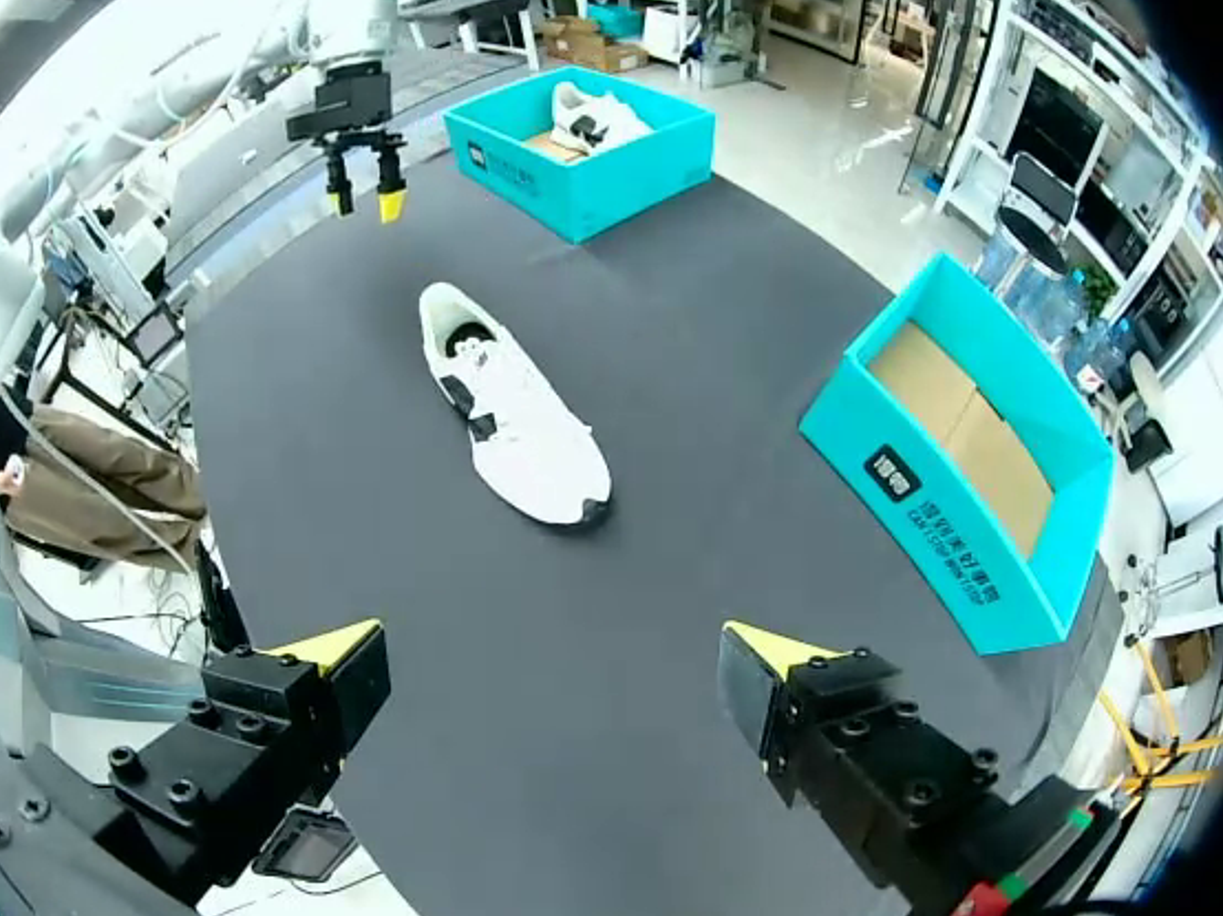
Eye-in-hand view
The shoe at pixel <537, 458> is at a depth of 43 centimetres.
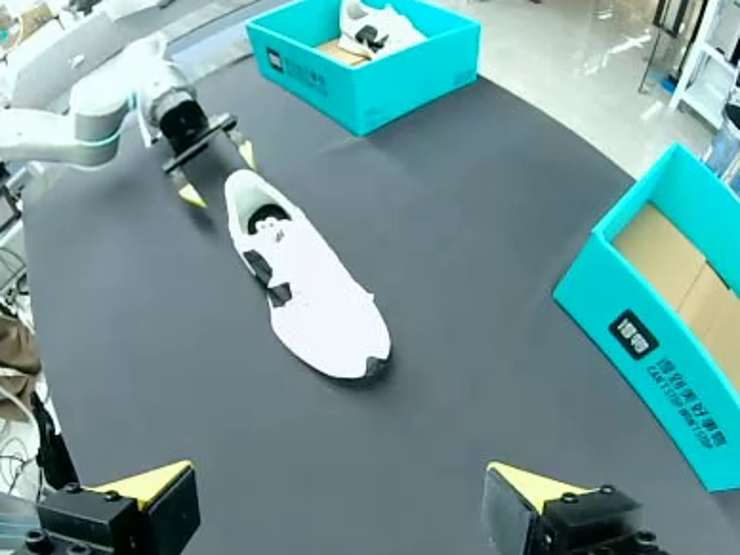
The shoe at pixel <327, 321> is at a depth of 43 centimetres.
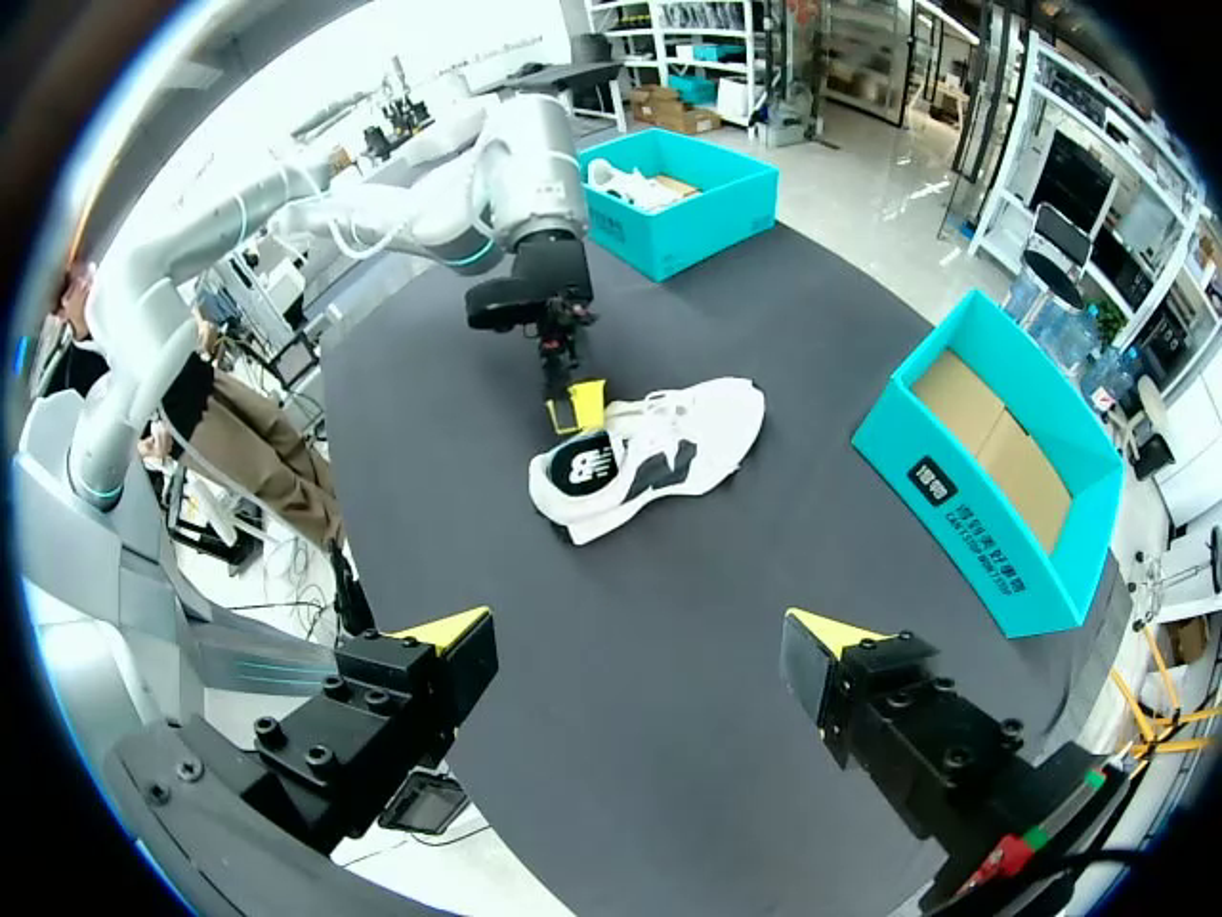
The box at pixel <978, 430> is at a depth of 44 centimetres.
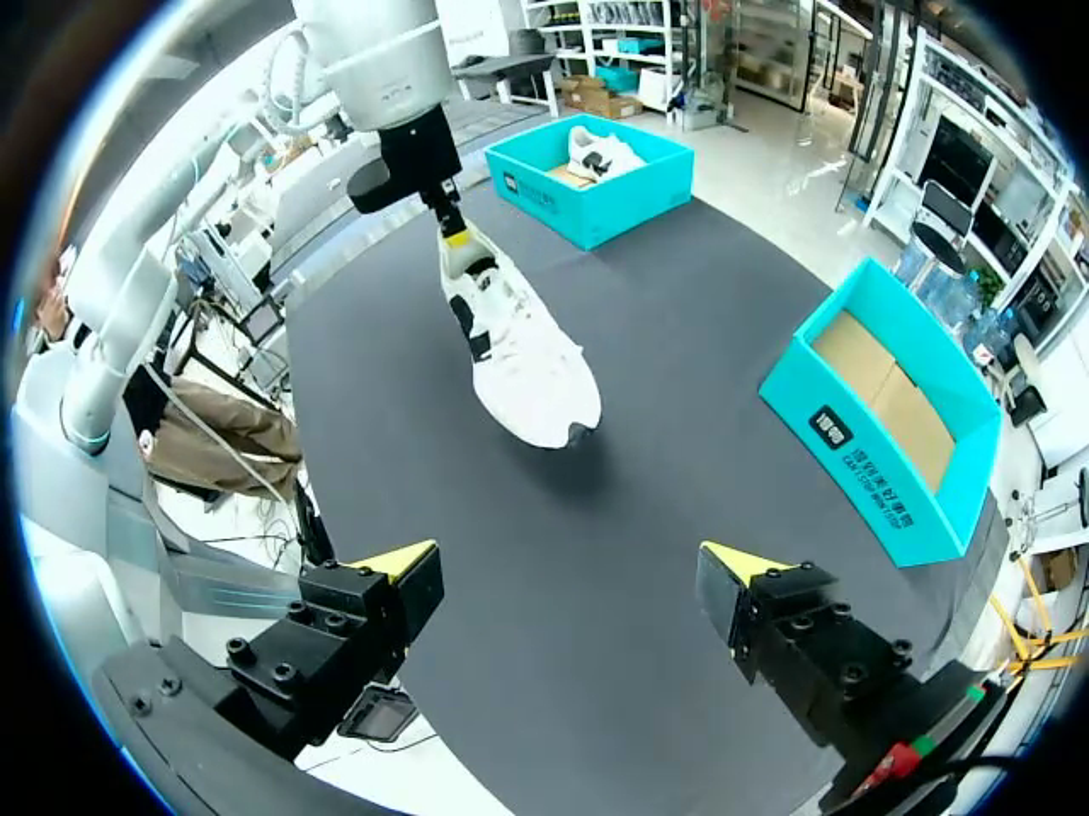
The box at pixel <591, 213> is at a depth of 55 centimetres.
